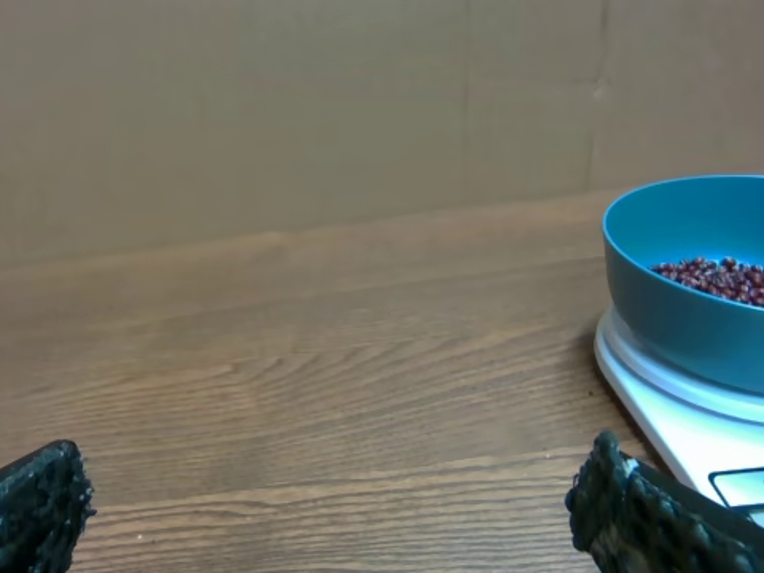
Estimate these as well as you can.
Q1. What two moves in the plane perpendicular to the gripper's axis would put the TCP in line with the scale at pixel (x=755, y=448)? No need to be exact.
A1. It's 0.21 m to the right and 0.11 m down in the gripper's frame.

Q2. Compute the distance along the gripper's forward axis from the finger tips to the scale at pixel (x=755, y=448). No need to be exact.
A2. Close to 0.12 m.

